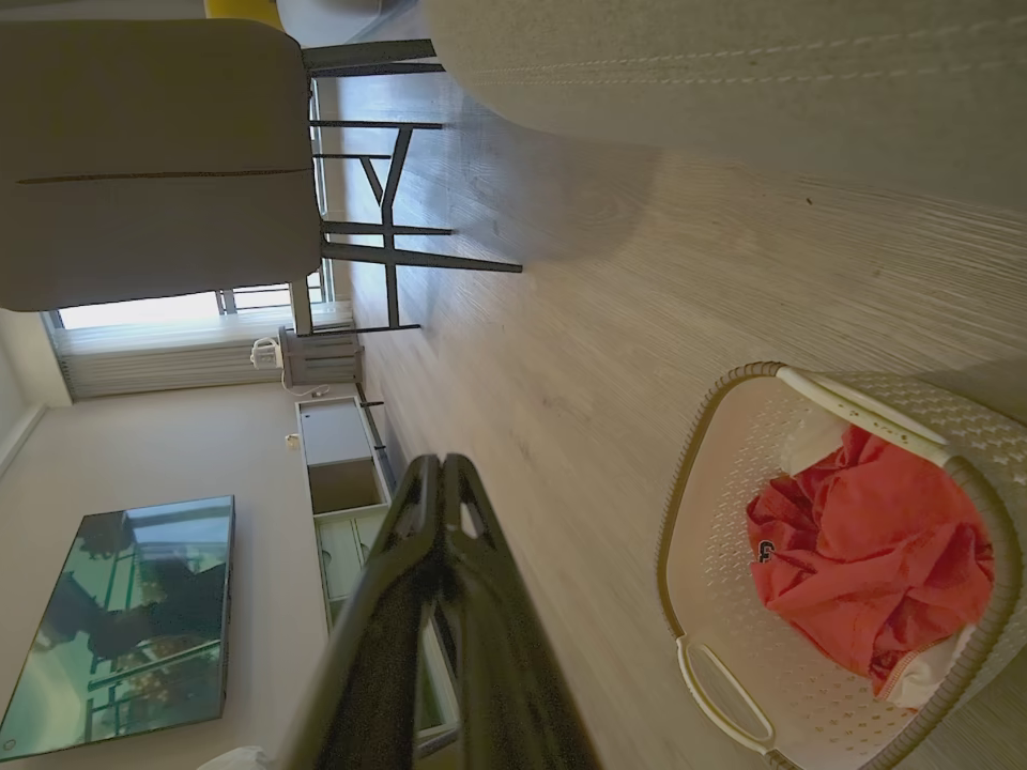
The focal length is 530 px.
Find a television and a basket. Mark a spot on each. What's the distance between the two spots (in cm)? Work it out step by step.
Television: at (122, 672), depth ~ 192.3 cm
Basket: at (783, 698), depth ~ 43.5 cm
Difference across the image ~ 166.7 cm
Depth difference = 192.3 - 43.5 = 148.8 cm
Straight-line distance = sqrt(difference across the image**2 + depth difference**2) = sqrt(166.7**2 + 148.8**2) = 223.5 cm
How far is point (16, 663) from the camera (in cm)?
201.7
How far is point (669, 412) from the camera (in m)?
0.71
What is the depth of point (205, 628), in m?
2.08
